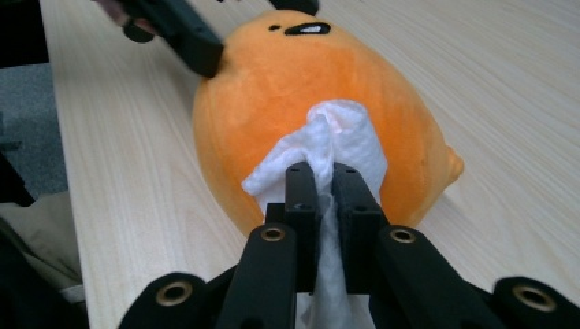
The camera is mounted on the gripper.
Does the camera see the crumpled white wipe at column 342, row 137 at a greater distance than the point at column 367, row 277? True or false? true
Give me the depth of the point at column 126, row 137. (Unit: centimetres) roughly 23.3 centimetres
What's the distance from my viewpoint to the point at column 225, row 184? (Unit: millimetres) roughly 126 millimetres
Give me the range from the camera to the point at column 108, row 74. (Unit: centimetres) roughly 27.8 centimetres
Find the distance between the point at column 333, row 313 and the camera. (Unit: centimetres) roughly 7.6 centimetres
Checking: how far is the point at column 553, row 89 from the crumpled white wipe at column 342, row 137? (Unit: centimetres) roughly 28.3 centimetres
